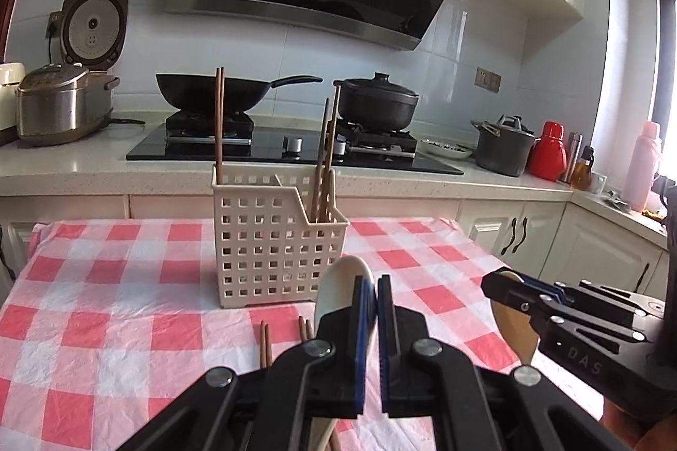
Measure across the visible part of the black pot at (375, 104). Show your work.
Actual size ≈ 22.5 cm
Edge pixels: (338, 108), (418, 97)
Apparent size = √((418 − 338)² + (108 − 97)²) = 81 px
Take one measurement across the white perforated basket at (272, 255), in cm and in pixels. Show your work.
Actual size ≈ 16.2 cm
Edge pixels: (277, 164), (285, 302)
Apparent size = √((285 − 277)² + (302 − 164)²) = 138 px
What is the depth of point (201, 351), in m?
0.254
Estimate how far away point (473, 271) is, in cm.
51.9
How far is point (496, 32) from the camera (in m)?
1.331
